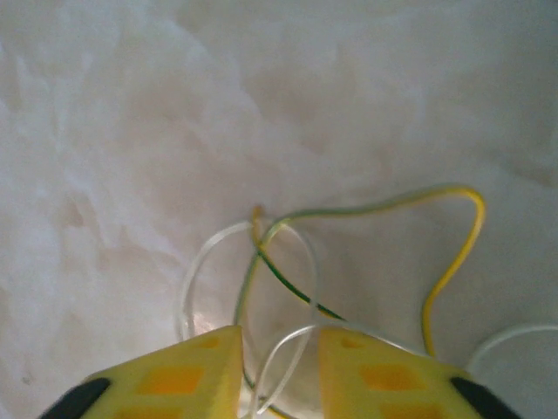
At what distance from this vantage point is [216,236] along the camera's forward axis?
0.11 metres

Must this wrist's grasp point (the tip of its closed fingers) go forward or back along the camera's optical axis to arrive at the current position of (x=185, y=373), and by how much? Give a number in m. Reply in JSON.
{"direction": "back", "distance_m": 0.024}

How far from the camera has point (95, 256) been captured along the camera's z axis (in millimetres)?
122

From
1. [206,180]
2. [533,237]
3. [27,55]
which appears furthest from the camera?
[27,55]

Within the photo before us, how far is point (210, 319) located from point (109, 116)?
7.8 centimetres

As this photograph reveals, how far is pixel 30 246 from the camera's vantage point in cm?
13.1

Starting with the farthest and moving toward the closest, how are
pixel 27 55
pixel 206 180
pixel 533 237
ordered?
pixel 27 55, pixel 206 180, pixel 533 237

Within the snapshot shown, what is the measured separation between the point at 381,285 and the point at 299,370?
0.04 metres

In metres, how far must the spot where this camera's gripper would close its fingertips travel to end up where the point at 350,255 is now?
0.03

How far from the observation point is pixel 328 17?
0.10 m

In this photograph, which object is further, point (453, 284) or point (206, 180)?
point (206, 180)

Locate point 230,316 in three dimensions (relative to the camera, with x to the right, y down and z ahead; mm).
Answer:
(-15, 32, 107)

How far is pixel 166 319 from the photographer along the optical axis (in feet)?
0.37

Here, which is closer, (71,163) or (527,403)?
(527,403)

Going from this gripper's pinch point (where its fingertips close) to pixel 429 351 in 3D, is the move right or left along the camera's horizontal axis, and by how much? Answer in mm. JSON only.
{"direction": "right", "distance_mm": 39}

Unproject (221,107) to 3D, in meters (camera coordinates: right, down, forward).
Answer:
(-0.018, -0.033, 0.108)

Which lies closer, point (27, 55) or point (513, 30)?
point (513, 30)

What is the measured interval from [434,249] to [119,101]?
0.11 meters

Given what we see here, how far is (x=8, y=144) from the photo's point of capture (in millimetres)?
134

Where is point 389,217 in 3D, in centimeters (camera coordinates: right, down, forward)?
(3.0, 0.1, 9.3)

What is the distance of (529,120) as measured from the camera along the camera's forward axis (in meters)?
0.08

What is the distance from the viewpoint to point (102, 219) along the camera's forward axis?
0.396ft

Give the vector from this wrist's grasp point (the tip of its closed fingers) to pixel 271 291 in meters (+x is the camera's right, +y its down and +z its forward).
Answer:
(-0.003, -0.012, 0.009)

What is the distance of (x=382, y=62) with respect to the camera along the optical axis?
0.09m

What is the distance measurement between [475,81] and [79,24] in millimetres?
133

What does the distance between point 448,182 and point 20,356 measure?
164 millimetres
